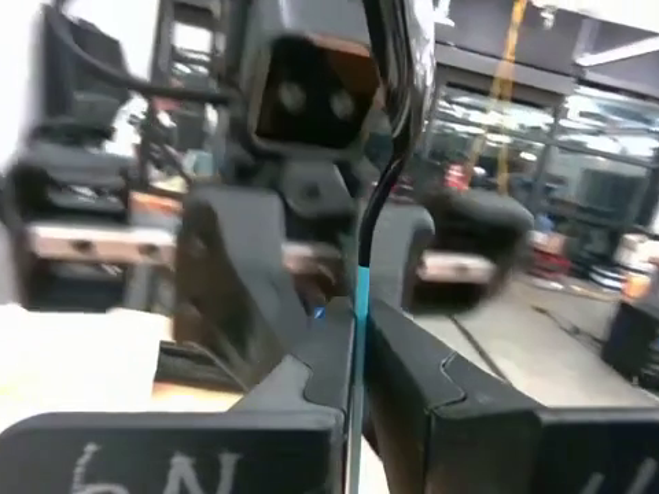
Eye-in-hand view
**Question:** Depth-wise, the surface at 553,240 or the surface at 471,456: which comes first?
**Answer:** The surface at 471,456 is closest.

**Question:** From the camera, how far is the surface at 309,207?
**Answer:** I'd estimate 0.16 metres.

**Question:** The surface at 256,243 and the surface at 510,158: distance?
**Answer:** I get 5.07 metres.

